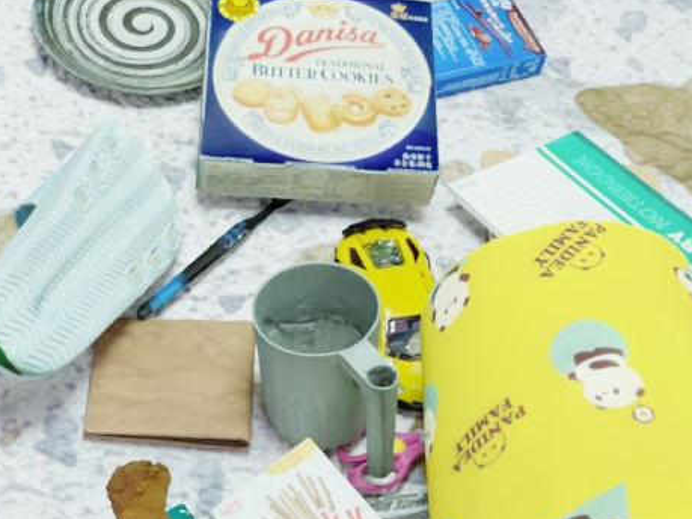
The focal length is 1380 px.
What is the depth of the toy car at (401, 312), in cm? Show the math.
Edge pixels: (342, 230), (421, 407)
Real span: about 14.1 cm
Apparent span = sqrt((421 - 342)^2 + (407 - 230)^2) = 194 px
Distance from the camera = focal length * real span / apparent span = 1380 * 14.1 / 194 = 100.3 cm
